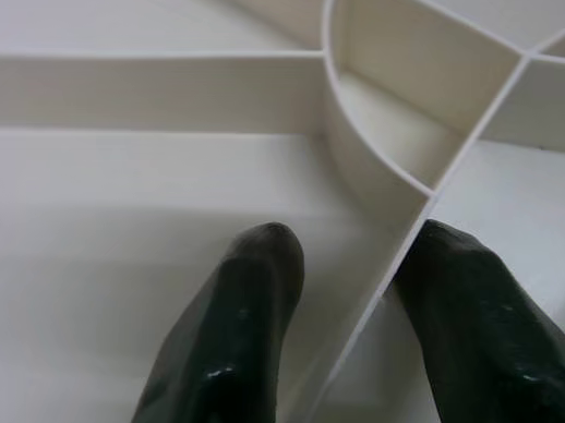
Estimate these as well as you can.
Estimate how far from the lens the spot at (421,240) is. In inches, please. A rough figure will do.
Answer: about 3 inches
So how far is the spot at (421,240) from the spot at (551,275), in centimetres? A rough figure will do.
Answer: about 5 centimetres
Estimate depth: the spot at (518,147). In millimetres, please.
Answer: about 104 millimetres
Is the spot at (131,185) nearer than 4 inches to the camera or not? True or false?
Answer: false
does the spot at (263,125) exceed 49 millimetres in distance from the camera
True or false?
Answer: true
